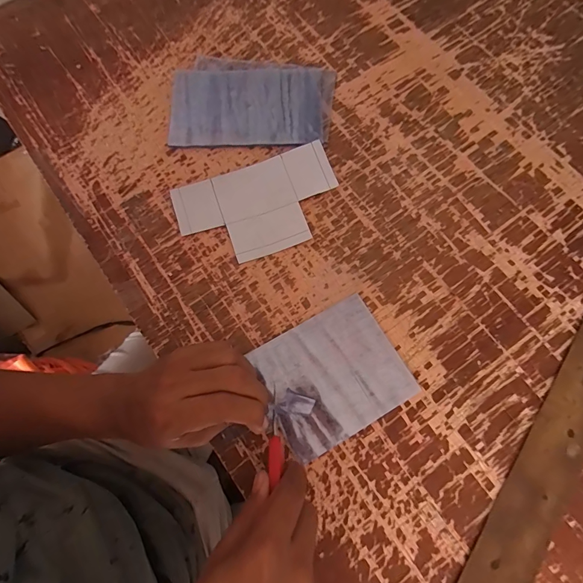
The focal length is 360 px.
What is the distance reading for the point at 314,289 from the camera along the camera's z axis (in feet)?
1.167

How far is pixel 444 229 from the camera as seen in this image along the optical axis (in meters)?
0.377

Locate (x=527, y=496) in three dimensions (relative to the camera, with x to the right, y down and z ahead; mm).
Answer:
(193, 168, 297)

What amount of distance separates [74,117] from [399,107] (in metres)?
0.376

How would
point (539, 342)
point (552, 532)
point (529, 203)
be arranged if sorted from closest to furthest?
point (552, 532), point (539, 342), point (529, 203)

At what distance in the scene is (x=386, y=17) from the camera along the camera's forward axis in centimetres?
47.5

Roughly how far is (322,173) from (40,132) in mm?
326

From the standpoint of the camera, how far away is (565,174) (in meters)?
0.401

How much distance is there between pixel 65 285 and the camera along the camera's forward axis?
1215 millimetres

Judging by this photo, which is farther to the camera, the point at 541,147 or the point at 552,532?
the point at 541,147

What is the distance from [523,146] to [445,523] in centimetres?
39.7

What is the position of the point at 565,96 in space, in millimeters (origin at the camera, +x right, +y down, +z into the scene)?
(330, -235, 437)

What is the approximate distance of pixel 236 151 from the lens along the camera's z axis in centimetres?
40.3

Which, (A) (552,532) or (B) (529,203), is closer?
(A) (552,532)

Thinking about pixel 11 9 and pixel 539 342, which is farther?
pixel 11 9

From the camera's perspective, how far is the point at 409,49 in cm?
45.8

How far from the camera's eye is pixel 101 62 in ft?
1.463

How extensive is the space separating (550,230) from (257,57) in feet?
1.285

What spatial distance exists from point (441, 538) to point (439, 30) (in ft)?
1.867

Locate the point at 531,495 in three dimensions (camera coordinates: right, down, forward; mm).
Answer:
(196, 167, 296)

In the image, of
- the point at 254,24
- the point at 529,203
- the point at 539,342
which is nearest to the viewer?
the point at 539,342

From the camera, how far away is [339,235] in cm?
37.3

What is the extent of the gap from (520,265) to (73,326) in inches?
52.53
